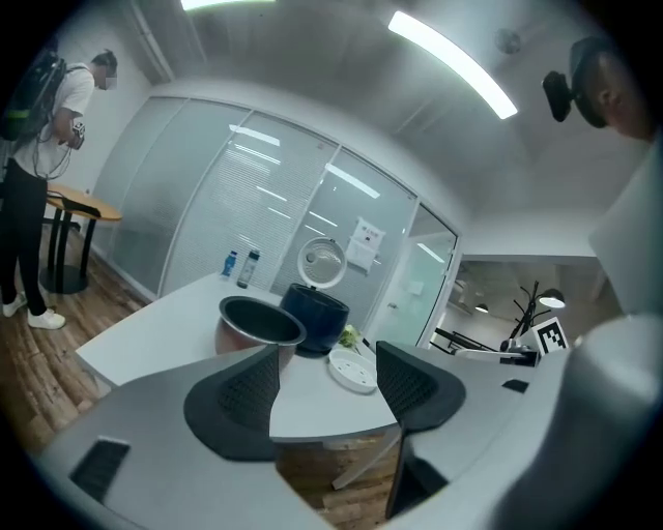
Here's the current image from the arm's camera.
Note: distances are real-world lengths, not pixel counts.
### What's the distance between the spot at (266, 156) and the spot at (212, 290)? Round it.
roughly 5 feet

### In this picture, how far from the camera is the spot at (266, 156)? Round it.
It's about 4 feet away.

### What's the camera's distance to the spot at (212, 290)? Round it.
2 feet or so.

